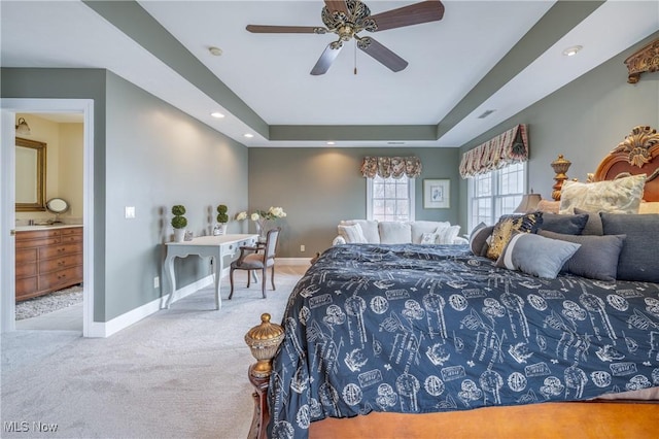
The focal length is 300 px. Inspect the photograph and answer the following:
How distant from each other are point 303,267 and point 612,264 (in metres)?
5.03

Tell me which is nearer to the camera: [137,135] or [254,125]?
[137,135]

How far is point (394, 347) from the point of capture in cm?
127

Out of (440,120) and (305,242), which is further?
(305,242)

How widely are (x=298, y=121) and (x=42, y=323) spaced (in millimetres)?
4401

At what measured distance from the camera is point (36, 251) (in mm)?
3791

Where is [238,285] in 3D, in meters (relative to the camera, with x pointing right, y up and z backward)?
(-1.40, -1.02, -4.64)

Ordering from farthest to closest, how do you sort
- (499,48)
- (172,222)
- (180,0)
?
(172,222) > (499,48) > (180,0)

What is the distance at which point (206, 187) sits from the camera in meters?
4.65

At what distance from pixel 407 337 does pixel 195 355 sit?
6.39 feet

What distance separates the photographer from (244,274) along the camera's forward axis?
17.6 ft

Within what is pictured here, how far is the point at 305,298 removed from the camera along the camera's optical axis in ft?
4.53

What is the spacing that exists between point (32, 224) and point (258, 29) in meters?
4.71

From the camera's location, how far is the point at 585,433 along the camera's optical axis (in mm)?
1290

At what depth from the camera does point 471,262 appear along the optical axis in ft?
6.86

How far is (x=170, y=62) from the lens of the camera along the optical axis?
2.75 m

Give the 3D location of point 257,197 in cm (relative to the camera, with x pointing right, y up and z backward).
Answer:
(-151, 47, -638)

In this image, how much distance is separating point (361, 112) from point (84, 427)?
188 inches

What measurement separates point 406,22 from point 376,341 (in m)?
2.02

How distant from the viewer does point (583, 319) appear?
4.21 feet

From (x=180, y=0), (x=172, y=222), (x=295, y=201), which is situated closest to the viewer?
(x=180, y=0)

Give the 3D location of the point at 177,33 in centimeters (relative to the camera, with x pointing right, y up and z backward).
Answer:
(-136, 166, -271)
